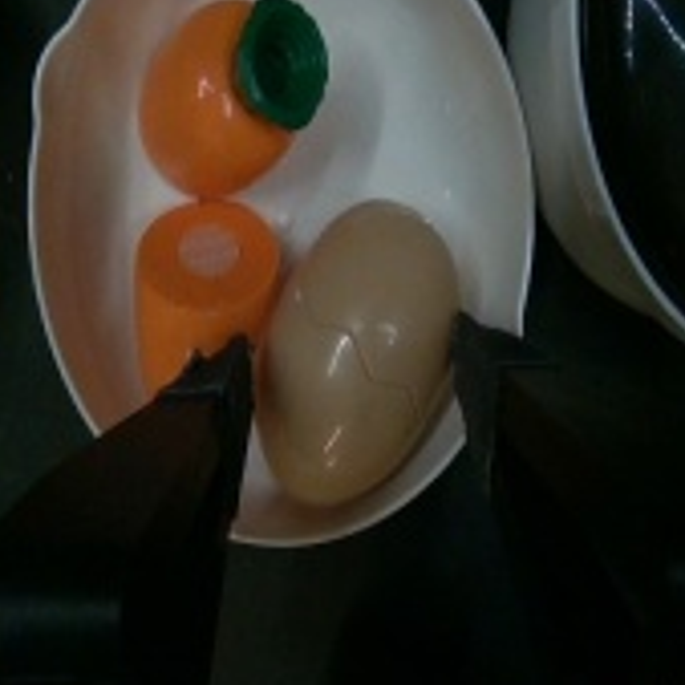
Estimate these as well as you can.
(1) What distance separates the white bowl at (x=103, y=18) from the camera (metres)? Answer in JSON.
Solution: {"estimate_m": 0.135}
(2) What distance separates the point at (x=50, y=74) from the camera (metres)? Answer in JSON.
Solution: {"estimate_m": 0.129}
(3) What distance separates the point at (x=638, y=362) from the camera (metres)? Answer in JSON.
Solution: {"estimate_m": 0.190}
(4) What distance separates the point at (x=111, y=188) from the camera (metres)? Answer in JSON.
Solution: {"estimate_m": 0.153}
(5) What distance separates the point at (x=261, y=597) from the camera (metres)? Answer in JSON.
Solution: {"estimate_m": 0.186}
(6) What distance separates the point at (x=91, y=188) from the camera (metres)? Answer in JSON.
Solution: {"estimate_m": 0.149}
